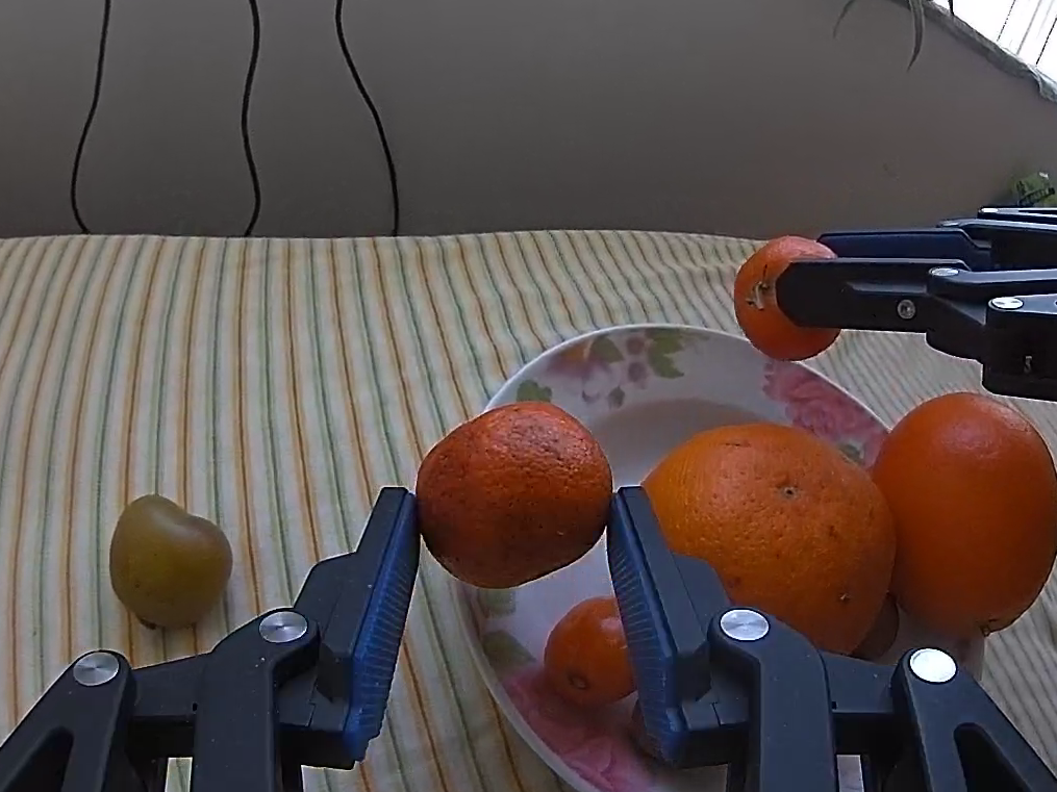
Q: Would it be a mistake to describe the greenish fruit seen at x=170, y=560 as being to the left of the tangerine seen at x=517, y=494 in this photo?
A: No.
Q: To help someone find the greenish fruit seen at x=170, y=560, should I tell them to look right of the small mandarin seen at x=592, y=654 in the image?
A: No.
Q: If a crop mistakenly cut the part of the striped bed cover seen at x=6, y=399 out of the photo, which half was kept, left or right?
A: Right.
